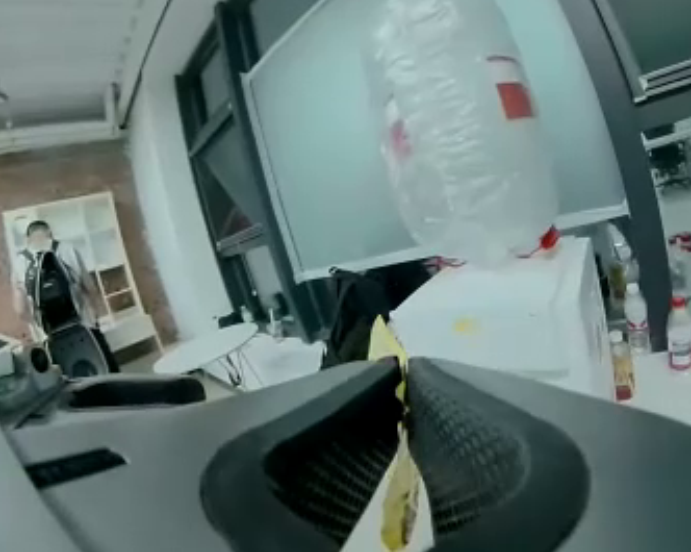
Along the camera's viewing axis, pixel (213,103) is 89.8 inches out.
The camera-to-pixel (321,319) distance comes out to 82.3 inches.
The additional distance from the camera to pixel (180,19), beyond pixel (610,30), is 48.7 inches.
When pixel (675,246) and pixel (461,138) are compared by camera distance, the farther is pixel (675,246).
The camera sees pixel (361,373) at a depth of 4.2 inches.
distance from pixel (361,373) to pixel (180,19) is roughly 106.0 inches
